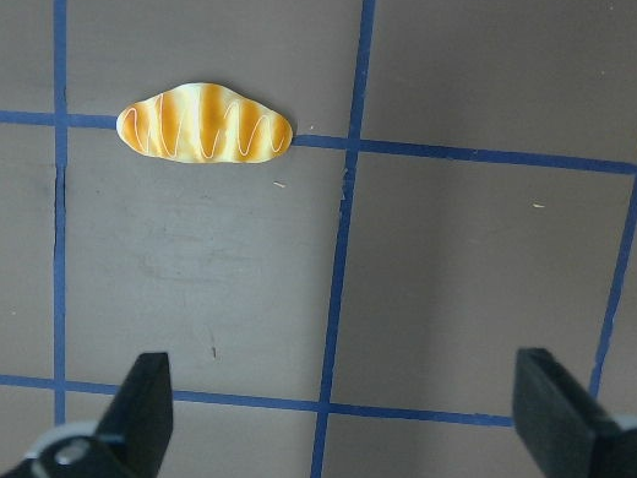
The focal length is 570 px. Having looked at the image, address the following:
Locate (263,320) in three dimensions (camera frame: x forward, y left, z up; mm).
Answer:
(505, 48, -72)

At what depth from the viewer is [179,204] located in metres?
0.478

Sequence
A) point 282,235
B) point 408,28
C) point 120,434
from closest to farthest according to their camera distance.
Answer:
point 120,434 → point 408,28 → point 282,235

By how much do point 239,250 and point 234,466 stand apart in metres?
0.210

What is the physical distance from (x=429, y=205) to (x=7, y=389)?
0.412 metres

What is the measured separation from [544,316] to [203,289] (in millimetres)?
298

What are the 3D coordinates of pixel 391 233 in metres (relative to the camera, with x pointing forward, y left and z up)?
(0.488, -0.062, 0.005)

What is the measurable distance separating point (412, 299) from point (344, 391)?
105 mm

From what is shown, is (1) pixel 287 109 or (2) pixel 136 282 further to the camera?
(2) pixel 136 282

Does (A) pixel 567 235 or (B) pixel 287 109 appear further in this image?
(A) pixel 567 235

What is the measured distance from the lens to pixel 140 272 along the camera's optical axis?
49.2cm

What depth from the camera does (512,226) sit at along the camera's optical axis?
48.8 centimetres

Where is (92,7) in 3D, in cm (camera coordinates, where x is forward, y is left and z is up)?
(43.8, 17.7, 18.1)

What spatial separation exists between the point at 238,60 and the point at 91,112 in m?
0.127

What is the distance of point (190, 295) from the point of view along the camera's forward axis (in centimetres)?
49.8

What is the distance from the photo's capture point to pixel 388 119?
1.524ft

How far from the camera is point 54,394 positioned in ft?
1.702

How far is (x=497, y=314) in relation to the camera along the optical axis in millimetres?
508

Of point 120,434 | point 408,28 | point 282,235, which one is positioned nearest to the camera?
point 120,434

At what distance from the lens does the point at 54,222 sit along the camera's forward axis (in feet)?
1.573

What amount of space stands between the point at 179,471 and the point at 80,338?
0.515ft

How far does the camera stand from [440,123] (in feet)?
1.528
